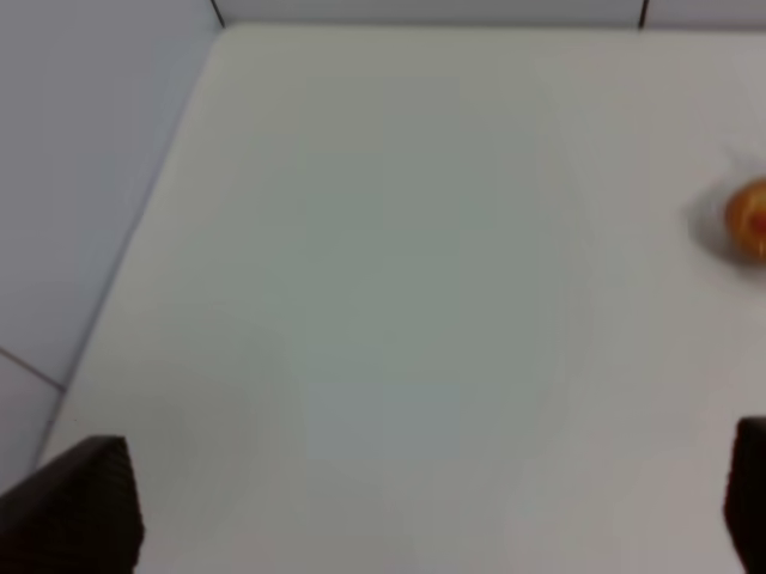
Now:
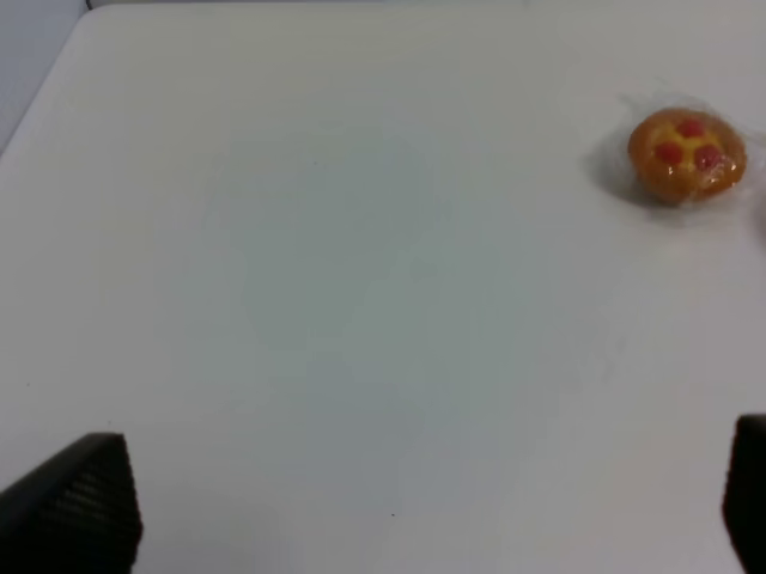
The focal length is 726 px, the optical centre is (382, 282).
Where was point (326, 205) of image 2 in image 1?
[436, 252]
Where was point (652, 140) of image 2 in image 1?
[749, 209]
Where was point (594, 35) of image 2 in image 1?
[702, 63]
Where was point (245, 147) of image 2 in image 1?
[363, 186]
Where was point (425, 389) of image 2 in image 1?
[523, 446]
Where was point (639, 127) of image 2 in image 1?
[736, 193]
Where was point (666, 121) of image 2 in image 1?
[764, 189]
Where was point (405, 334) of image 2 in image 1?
[506, 391]
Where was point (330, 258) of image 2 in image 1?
[440, 310]
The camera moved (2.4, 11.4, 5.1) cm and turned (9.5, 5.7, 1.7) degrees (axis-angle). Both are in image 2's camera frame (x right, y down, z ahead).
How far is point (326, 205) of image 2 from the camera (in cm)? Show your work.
Match in image 1: (436, 252)
Lens distortion: small
Without the rotation = (436, 252) rotated by (-9.5, -5.7, -1.7) degrees = (365, 372)
Disparity in y = 372 − 205 = 167 px
Pixels from centre = 372 − 282 = 90 px
Depth = (focal length × move down − pixels from centre × move ahead) ÷ disparity = (726 × 11.4 − 90 × 5.1) ÷ 167 = (8276.4 − 459) ÷ 167 = 7817.4 ÷ 167 = 46.8 cm
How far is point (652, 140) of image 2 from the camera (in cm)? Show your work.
Match in image 1: (749, 209)
Lens distortion: small
Without the rotation = (749, 209) rotated by (-9.5, -5.7, -1.7) degrees = (661, 321)
Disparity in y = 321 − 140 = 181 px
Pixels from centre = 321 − 282 = 39 px
Depth = (focal length × move down − pixels from centre × move ahead) ÷ disparity = (726 × 11.4 − 39 × 5.1) ÷ 181 = (8276.4 − 198.9) ÷ 181 = 8077.5 ÷ 181 = 44.6 cm
